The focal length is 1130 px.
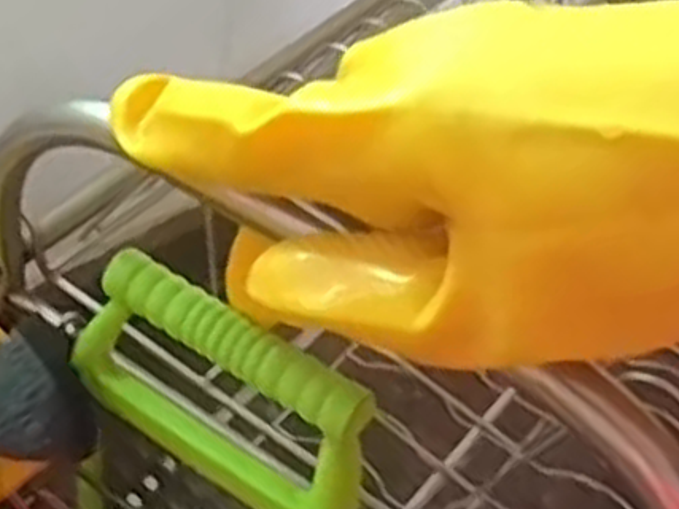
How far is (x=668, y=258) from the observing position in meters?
0.223

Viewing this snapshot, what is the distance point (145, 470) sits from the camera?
0.352 metres

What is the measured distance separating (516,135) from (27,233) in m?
0.202

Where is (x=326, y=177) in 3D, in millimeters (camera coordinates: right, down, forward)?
(-3, -16, 244)

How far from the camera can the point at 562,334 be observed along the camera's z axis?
0.234 meters

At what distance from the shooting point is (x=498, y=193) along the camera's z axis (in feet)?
0.730

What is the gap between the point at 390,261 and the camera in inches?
9.97

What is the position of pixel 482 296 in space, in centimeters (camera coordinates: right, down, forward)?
(2.8, 0.9, 23.2)

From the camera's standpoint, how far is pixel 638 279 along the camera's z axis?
226 mm

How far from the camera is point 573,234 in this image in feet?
0.729

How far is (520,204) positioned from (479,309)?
0.079 ft

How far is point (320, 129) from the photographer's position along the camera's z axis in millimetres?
236

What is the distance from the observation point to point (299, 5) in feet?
2.507

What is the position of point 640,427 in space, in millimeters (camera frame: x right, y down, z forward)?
(64, 38, 254)
